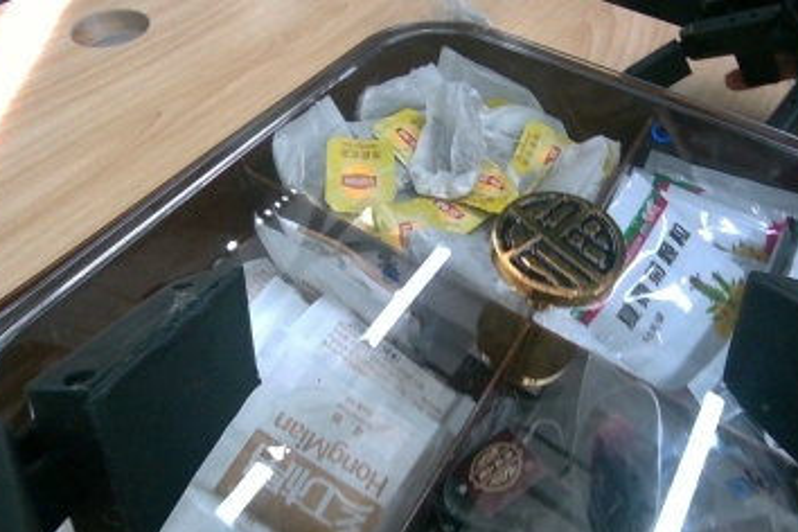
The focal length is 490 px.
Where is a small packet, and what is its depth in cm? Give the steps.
Pixel: (359, 183)
Edge pixels: (360, 140), (360, 210)
Apparent size = 210 − 140 = 70 px
Actual size ≈ 3.0 cm
Distance from the camera = focal length × actual size / apparent size = 490 × 3.0 / 70 = 21.0 cm
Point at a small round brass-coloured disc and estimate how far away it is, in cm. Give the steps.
Pixel: (555, 235)
Edge pixels: (494, 249), (623, 249)
Apparent size = 623 − 494 = 129 px
Actual size ≈ 3.1 cm
Distance from the camera = focal length × actual size / apparent size = 490 × 3.1 / 129 = 11.8 cm
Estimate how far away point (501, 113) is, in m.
0.24
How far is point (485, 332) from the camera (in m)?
0.16
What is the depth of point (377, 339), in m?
0.16
